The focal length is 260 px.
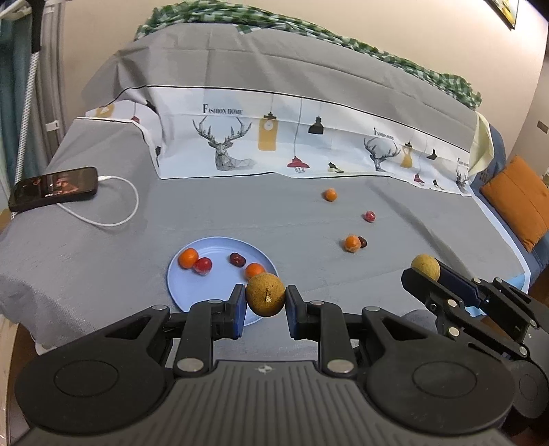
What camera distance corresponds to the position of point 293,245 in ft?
1.848

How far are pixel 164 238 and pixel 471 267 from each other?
88.9 cm

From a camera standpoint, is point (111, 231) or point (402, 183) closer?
point (111, 231)

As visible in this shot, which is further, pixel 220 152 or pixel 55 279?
pixel 220 152

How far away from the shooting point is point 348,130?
2.732ft

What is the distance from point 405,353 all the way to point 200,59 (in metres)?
0.818

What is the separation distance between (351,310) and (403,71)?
0.926m

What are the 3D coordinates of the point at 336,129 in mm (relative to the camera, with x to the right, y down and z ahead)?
(243, -349, 824)

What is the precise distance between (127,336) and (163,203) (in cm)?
53.1

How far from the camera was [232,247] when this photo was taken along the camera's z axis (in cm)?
50.4

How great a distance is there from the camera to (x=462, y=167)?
101.9 centimetres

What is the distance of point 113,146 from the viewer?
1.399ft

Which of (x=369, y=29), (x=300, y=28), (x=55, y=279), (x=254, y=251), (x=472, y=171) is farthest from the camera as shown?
(x=472, y=171)

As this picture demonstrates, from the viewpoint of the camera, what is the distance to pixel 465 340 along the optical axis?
94 millimetres

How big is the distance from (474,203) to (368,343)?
4.581 feet

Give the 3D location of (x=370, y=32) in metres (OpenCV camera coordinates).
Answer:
(0.423, -0.806, 0.751)

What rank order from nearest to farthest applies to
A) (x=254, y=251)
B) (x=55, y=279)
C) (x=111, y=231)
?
1. (x=55, y=279)
2. (x=111, y=231)
3. (x=254, y=251)

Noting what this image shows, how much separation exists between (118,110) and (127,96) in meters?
0.081

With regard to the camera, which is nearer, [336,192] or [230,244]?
[230,244]

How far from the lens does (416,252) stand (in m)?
0.626

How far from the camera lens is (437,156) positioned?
961mm

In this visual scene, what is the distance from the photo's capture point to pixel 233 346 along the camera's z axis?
367mm

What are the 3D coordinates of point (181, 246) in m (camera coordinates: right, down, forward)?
(-0.168, 0.035, 0.481)
